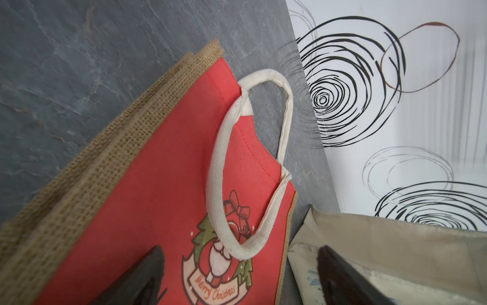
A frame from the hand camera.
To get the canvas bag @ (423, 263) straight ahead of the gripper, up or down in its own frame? Move down.
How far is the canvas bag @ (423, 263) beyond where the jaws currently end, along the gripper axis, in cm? 8.6cm in the pointing direction.
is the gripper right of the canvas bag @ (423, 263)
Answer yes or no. No.
